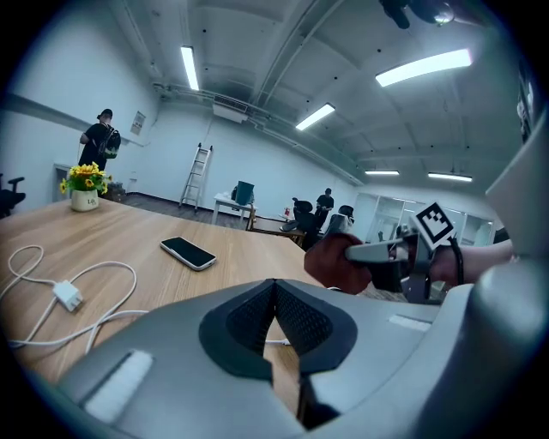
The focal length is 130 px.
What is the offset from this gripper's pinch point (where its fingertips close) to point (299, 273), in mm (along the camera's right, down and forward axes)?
(79, 134, 297)

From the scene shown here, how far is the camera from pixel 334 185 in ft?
16.561

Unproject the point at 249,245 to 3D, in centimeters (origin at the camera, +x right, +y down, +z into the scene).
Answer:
(-9.9, 11.7, 51.2)

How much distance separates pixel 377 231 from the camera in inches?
167.52

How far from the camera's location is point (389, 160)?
11.909 feet

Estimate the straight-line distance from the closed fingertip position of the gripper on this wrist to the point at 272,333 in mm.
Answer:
155

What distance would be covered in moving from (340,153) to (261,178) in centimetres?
283.7

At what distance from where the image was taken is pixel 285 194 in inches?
171.45

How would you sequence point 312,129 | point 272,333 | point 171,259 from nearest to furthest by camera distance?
point 272,333 → point 171,259 → point 312,129

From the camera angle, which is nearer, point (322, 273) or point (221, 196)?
point (322, 273)

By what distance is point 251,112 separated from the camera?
3.009 metres

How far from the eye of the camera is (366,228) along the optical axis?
15.458ft

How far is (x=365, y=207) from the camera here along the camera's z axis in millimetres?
4949

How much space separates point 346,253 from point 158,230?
0.561 metres

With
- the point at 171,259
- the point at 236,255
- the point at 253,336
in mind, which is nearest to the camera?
the point at 253,336

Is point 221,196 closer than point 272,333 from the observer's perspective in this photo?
No

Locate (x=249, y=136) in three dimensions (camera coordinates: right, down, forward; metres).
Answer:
(-0.752, -2.484, 3.600)

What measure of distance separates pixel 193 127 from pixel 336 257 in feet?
14.965

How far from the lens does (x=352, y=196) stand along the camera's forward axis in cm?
557.6

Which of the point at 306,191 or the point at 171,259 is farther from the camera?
the point at 306,191

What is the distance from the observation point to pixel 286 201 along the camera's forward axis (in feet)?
14.502

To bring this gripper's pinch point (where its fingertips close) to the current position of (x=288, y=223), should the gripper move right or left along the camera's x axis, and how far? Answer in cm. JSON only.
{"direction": "right", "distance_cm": 17.5}

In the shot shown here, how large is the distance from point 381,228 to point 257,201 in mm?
4766

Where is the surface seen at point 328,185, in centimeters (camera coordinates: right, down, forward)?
(225.0, -127.5, 495.2)

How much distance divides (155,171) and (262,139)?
3370 mm

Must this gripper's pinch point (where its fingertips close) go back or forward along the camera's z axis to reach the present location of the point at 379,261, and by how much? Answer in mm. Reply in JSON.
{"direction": "forward", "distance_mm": 57}

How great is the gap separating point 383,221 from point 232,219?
547.6 centimetres
